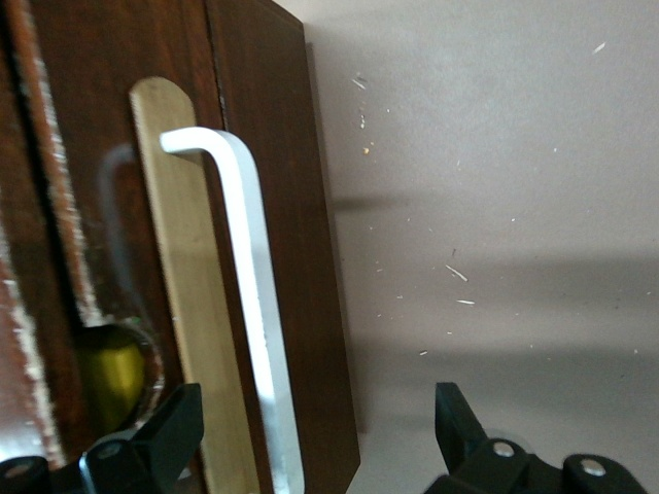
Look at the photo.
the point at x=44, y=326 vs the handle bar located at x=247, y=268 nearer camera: point at x=44, y=326
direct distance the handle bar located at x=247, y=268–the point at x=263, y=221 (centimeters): 2
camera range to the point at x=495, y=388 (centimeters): 27
